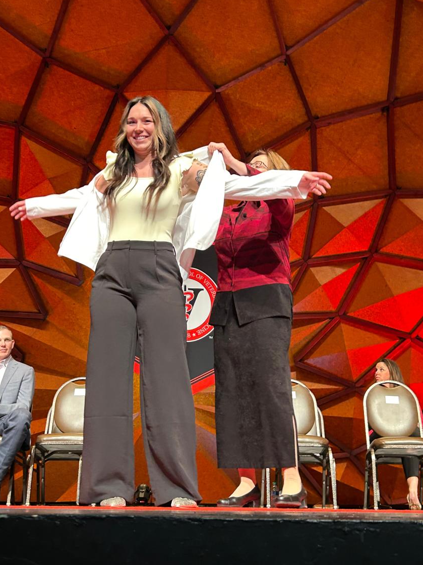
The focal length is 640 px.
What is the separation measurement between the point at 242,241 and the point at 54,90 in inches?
224

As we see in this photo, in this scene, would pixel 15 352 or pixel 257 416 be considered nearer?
pixel 257 416

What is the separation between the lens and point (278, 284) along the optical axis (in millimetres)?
3158

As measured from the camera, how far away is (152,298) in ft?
8.37

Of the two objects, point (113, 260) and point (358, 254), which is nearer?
point (113, 260)

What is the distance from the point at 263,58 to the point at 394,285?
138 inches

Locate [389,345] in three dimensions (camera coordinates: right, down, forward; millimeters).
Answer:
(2488, 878, 8894)

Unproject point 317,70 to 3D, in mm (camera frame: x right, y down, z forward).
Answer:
(1326, -2638, 7934)

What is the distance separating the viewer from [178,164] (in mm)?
2806

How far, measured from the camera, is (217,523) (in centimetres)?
136

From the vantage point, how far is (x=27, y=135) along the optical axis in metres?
8.26

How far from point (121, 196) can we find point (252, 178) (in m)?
0.59

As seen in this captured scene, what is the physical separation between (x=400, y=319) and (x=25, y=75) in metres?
5.86

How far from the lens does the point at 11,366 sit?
18.4 feet

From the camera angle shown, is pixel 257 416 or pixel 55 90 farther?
pixel 55 90

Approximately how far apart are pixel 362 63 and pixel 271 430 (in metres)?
6.01

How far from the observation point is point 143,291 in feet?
8.42

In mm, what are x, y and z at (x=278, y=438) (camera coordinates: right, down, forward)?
(304, 712, 2923)

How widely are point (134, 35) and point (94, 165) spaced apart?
1777mm

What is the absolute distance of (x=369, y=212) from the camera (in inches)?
342

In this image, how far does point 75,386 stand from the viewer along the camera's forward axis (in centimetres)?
641
